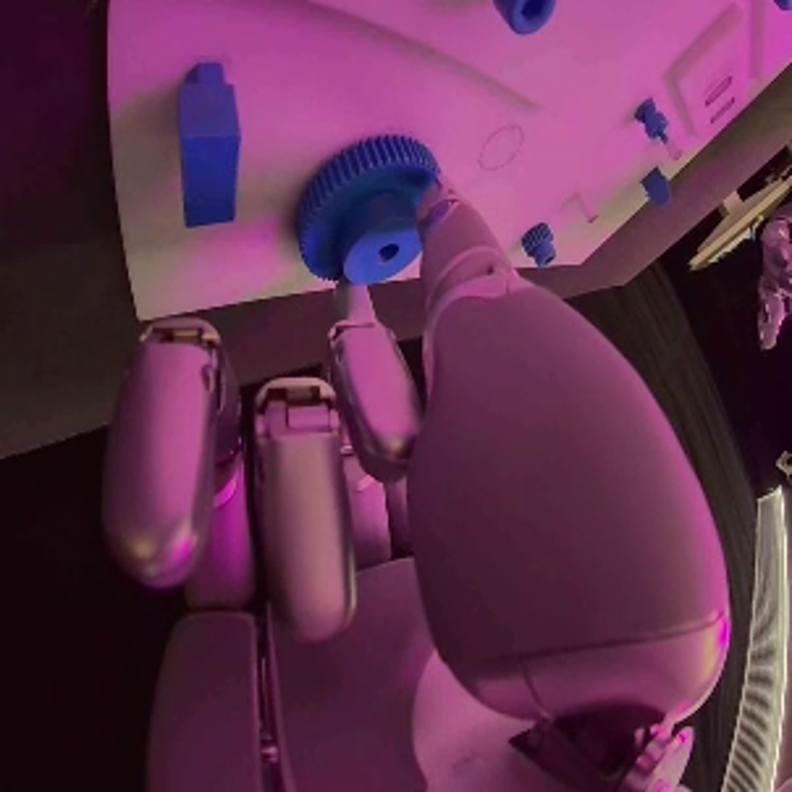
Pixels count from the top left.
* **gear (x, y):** (371, 208)
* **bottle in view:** No.
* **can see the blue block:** Yes.
